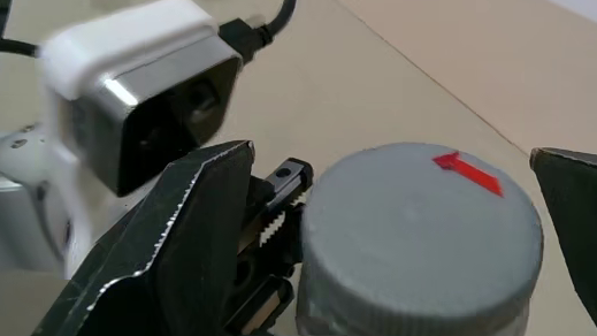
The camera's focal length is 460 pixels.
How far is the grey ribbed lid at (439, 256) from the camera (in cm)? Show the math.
Physical size ≈ 4.1 cm
Edges: (301, 229), (537, 276)
Apparent size = √((537 − 301)² + (276 − 229)²) = 241 px
Distance = focal length × physical size ÷ apparent size = 460 × 4.1 ÷ 241 = 7.8 cm
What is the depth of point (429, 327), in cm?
6.6
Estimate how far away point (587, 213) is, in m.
0.080
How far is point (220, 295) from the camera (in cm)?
7.7
